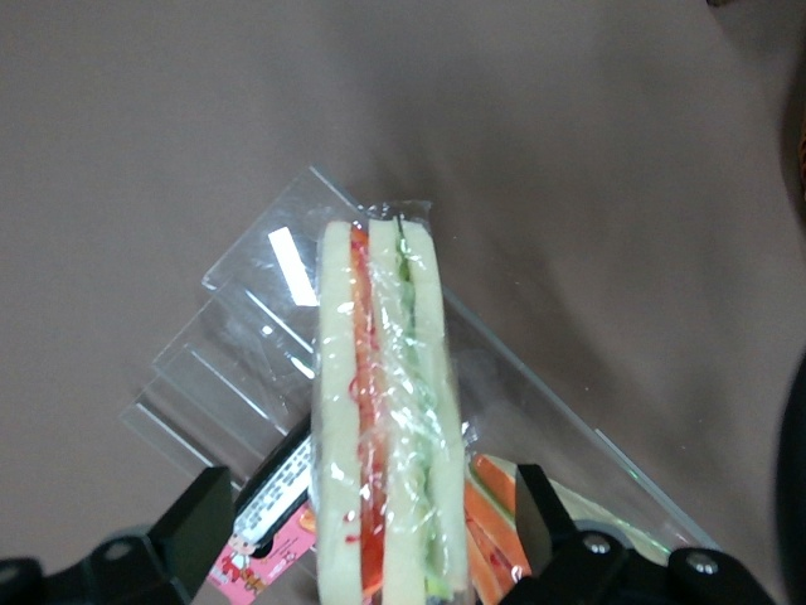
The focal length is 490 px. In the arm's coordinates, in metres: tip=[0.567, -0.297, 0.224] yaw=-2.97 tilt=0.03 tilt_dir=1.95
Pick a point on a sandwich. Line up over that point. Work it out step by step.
Sandwich: pixel (384, 430)
Spot straight below the gripper: (379, 461)
Offset right in the picture: about 0.001 m
Offset up in the picture: about 0.008 m
Picture right, in the arm's axes = (cos(yaw), sin(yaw)) = (cos(-2.97), sin(-2.97)) = (-0.985, -0.171)
Picture up, in the arm's axes = (-sin(yaw), cos(yaw)) = (0.171, -0.985)
Move = offset right * picture right + offset up * picture up = 0.001 * (-0.985, -0.171) + 0.008 * (0.171, -0.985) = (0.000, -0.008) m
Target = tip + move = (0.567, -0.297) + (0.000, -0.008) = (0.567, -0.305) m
Length of the move = sqrt(0.000^2 + (-0.008)^2) = 0.008 m
Already lined up (within 0.02 m)? 0.008 < 0.02, so yes
